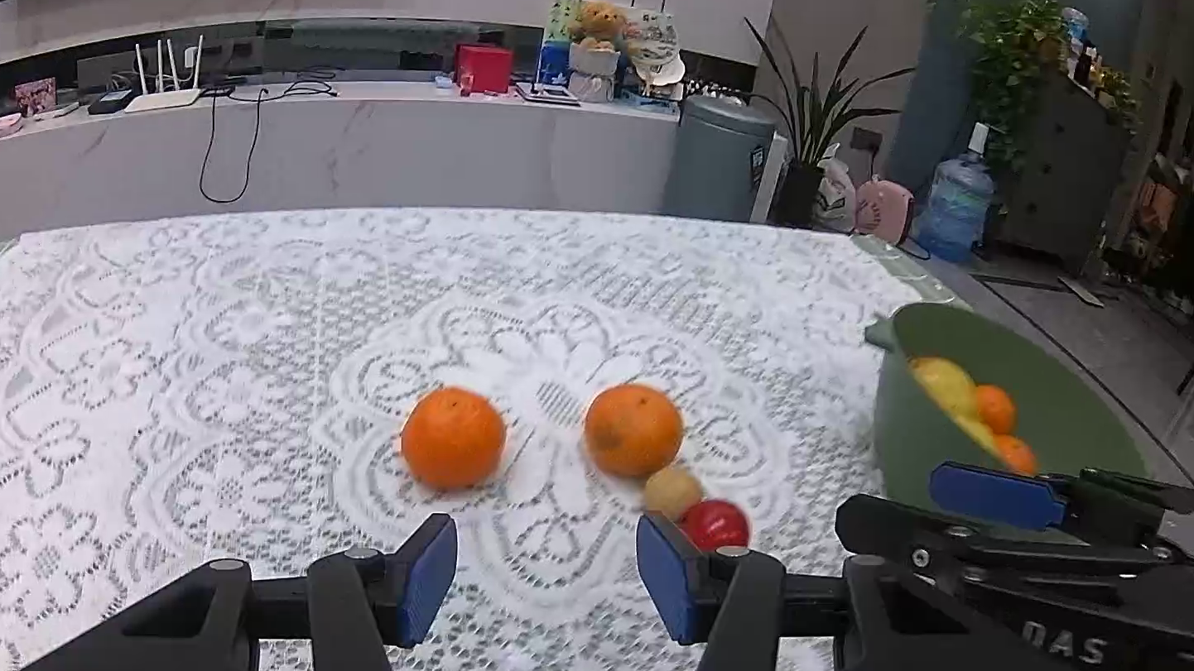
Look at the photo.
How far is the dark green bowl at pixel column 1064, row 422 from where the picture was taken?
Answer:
31.2cm
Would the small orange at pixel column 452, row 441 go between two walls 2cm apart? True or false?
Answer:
false
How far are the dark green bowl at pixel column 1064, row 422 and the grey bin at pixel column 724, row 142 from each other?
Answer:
130.0cm
